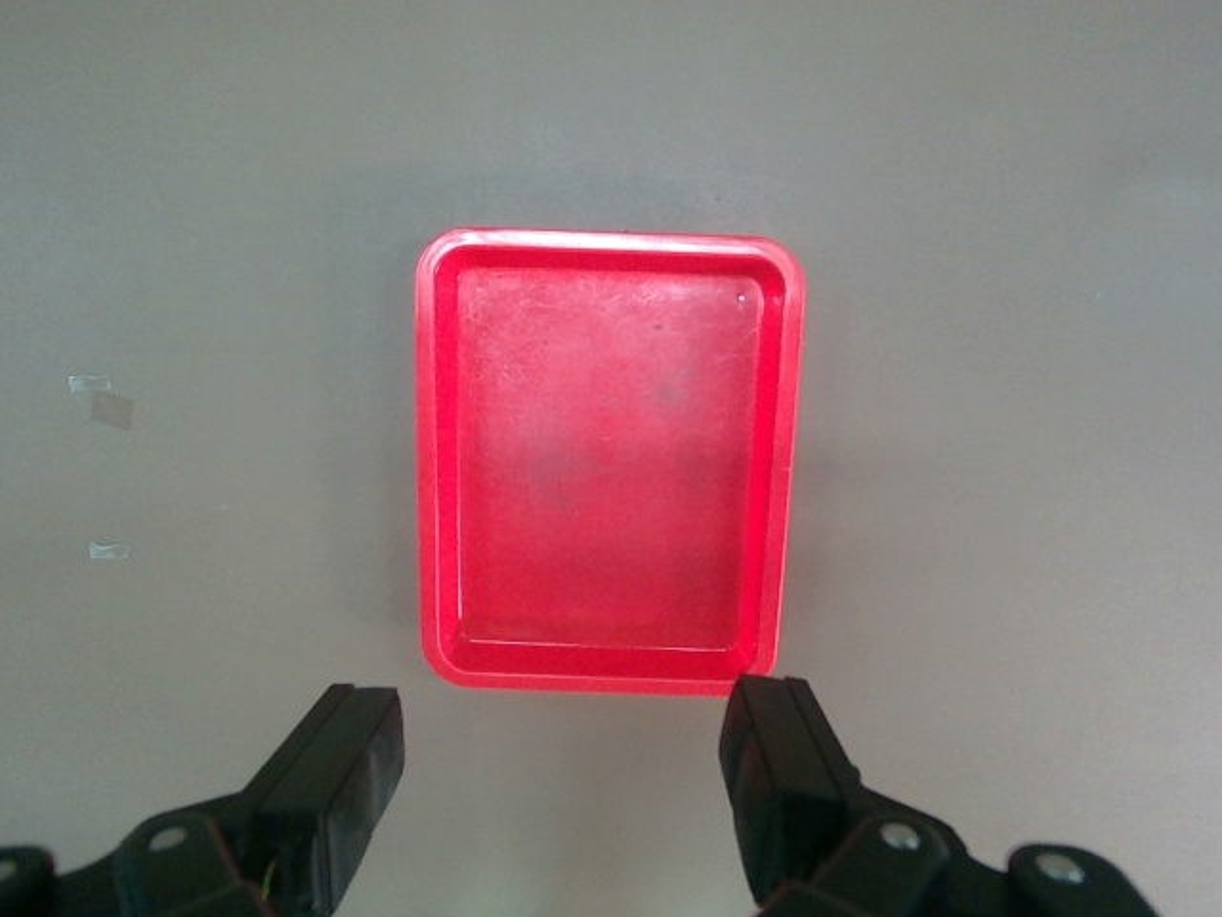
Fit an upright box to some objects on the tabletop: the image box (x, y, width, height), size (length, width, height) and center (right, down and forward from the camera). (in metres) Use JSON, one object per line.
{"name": "red plastic tray", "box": [416, 229, 388, 464], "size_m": [0.333, 0.265, 0.028], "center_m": [-0.005, 0.010, 0.541]}

